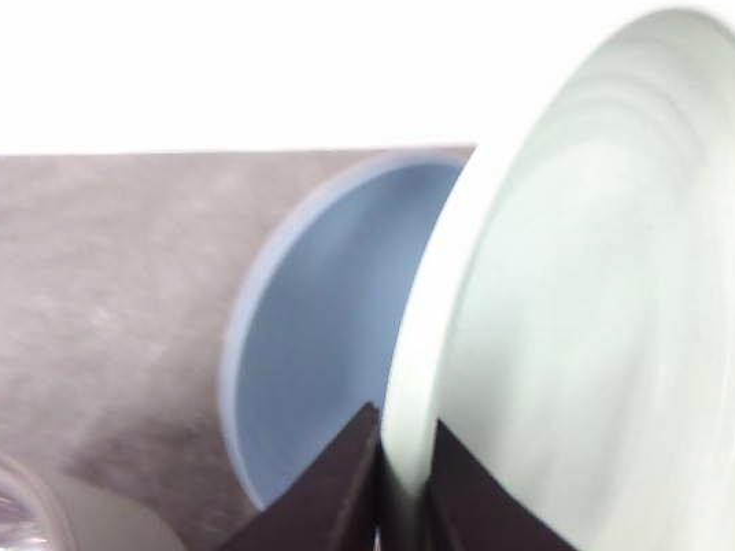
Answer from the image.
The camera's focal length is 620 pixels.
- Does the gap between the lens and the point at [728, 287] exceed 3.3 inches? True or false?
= True.
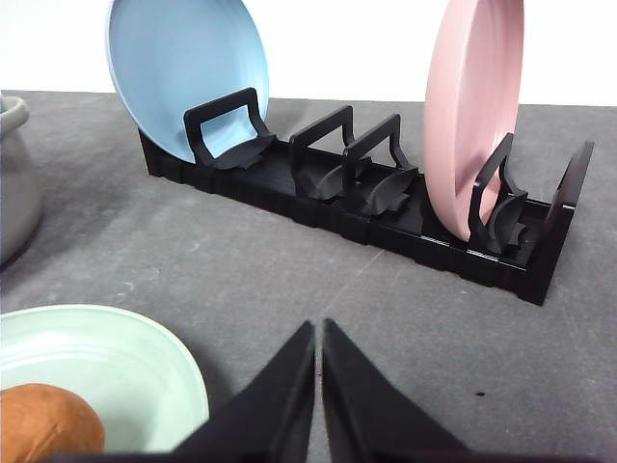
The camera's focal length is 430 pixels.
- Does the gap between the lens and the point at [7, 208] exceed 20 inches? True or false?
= False.
